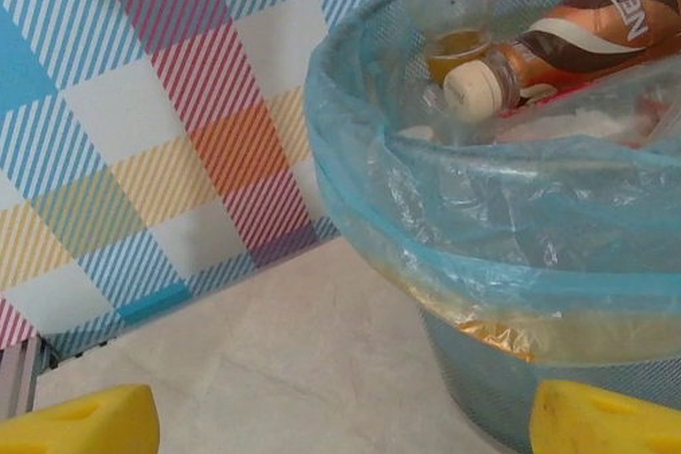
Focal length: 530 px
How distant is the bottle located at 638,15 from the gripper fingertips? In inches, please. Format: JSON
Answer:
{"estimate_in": 11.2}
